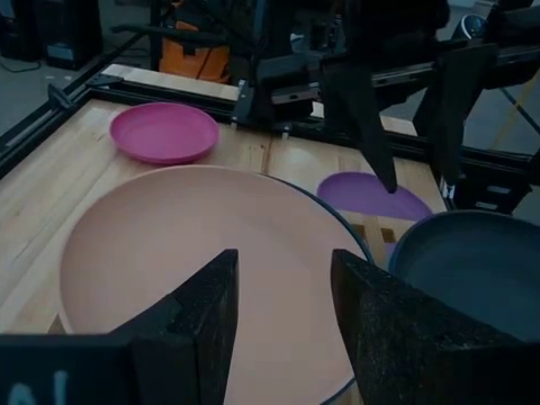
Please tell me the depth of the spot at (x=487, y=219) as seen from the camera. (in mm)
around 286 mm
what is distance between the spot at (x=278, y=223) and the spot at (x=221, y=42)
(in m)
around 2.444 m
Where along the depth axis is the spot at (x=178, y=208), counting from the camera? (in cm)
around 28.0 cm
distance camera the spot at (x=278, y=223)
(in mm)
around 287 mm
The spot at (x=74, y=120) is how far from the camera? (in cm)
around 69.1 cm
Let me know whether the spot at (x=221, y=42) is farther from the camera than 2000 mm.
yes
